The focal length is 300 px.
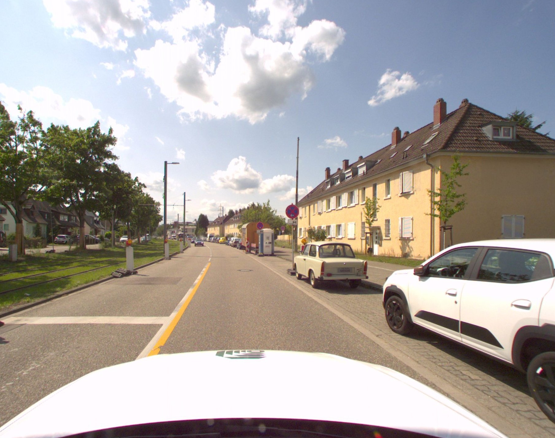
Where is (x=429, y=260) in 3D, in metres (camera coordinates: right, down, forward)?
(2.08, 0.59, 4.51)

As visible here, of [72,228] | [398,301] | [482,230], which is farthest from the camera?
[72,228]

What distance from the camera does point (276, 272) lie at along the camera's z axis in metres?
13.7

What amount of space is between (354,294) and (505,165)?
16.3m

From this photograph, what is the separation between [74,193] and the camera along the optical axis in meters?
31.2

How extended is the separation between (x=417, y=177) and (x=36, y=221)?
5151 centimetres

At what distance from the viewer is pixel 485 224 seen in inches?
737

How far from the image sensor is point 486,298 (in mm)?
3360

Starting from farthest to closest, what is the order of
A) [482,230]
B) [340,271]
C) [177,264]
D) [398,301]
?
[482,230], [177,264], [340,271], [398,301]

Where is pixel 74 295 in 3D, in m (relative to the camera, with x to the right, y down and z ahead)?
(-5.63, 2.07, 7.43)

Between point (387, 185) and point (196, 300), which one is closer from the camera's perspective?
point (196, 300)

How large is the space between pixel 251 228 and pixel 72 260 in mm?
15820

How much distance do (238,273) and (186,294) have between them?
17.4ft

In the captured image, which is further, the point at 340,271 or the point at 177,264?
the point at 177,264

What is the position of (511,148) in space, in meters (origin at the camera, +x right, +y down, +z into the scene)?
(13.08, -3.88, 19.41)

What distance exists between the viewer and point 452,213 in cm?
1493

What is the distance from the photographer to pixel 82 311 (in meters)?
5.85

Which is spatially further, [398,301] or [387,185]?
[387,185]

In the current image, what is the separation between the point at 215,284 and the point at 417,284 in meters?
6.84

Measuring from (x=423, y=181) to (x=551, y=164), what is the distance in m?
6.86

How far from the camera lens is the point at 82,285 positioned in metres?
8.84

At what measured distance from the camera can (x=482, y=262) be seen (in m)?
3.58

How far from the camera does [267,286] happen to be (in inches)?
367
